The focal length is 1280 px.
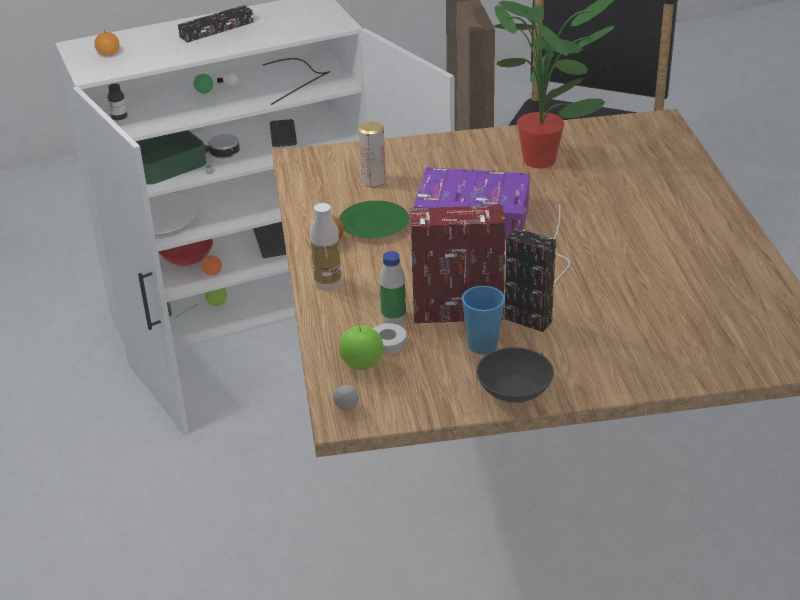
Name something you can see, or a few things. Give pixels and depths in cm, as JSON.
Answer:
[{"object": "bottle", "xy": [325, 249], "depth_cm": 236.8}, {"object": "box", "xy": [454, 258], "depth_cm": 224.8}]

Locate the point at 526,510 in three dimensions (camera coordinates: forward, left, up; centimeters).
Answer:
(316.6, -31.3, -52.1)

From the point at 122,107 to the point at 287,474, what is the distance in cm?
105.9

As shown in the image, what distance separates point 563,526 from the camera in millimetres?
3119

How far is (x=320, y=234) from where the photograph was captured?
235.2 centimetres

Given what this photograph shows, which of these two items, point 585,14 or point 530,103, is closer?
point 585,14

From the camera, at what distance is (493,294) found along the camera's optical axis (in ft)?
7.343

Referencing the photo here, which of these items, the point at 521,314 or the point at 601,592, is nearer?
the point at 521,314

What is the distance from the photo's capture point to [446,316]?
2322 millimetres

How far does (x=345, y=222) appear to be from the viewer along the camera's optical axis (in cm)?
259.3

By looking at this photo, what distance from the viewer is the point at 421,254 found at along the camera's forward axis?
2.241m

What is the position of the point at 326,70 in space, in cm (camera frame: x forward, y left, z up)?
(360.1, 20.7, 64.6)

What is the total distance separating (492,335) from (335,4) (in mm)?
1617

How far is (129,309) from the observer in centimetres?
345.8

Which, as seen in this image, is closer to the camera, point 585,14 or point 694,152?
point 585,14

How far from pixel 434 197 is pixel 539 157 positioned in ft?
1.019

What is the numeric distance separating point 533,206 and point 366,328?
0.599 meters

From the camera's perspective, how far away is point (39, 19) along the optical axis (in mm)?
4387
